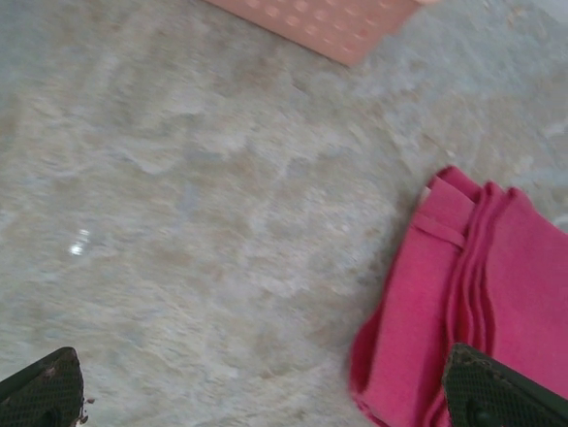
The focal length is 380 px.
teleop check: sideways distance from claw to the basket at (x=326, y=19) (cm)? 4.3 centimetres to the right
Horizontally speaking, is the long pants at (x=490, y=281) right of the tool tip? Yes
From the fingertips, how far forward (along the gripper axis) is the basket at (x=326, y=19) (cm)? About 22.1 centimetres
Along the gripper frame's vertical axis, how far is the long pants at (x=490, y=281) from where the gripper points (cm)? 7.9 centimetres down
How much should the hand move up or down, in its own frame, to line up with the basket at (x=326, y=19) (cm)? 8.8 centimetres up
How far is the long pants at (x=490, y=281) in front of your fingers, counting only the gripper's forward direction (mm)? About 159 millimetres
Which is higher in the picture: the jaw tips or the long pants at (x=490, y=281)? The long pants at (x=490, y=281)
